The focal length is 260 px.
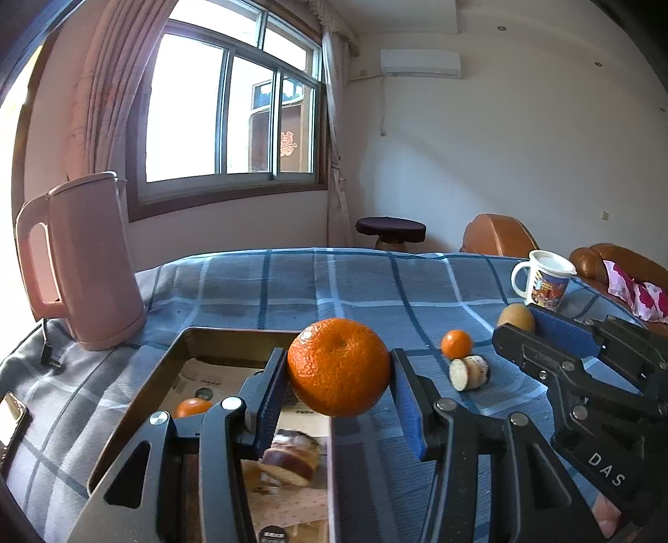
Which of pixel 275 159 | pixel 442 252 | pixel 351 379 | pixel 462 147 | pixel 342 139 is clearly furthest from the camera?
pixel 442 252

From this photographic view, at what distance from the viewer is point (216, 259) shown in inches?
15.72

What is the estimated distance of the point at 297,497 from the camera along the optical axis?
127 millimetres

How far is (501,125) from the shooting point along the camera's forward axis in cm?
170.6

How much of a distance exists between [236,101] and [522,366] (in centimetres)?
183.1

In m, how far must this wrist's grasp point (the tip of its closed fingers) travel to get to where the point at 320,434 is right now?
0.095

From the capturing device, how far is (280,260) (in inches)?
16.16

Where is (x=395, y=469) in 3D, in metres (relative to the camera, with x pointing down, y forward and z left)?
(0.131, 0.148, -0.042)

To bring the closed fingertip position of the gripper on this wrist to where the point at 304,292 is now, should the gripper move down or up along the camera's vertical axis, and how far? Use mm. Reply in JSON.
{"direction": "up", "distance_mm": 29}

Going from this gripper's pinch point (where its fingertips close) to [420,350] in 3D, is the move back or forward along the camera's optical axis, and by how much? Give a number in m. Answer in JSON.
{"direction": "forward", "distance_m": 0.155}

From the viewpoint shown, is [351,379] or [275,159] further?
[275,159]

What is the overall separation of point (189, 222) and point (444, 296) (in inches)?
47.35

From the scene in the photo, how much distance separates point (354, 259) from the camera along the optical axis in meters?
0.421

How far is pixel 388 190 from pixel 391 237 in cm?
67.2

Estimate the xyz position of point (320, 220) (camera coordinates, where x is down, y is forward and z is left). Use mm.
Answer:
(-642, 2396, 149)

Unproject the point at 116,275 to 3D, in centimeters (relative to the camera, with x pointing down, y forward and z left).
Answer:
(-1.7, 25.4, 29.9)

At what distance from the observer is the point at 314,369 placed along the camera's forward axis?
0.323ft

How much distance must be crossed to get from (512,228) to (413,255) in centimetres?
117.5

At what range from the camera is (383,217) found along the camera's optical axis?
7.866ft

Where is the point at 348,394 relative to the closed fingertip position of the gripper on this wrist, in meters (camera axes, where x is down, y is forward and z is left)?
(0.007, -0.036, -0.005)

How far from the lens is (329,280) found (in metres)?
0.394

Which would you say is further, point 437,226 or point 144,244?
point 437,226

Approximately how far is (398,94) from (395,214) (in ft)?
4.310

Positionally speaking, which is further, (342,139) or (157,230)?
(342,139)

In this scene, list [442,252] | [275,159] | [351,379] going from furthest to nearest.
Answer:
[442,252] → [275,159] → [351,379]

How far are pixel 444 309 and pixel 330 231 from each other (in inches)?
89.30

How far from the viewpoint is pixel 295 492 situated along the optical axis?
0.130 m
